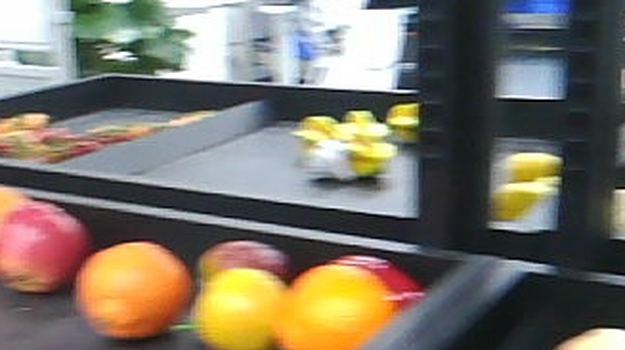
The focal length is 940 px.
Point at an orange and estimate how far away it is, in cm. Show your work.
Position in the image: (132, 287)
Endpoints: (75, 289), (192, 289)
Apparent size = 192 - 75 = 117 px
Real size ≈ 10.9 cm
Distance = focal length * real size / apparent size = 940 * 10.9 / 117 = 87.6 cm
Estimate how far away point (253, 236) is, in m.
0.997
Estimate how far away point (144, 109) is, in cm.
207.4
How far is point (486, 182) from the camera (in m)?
0.914
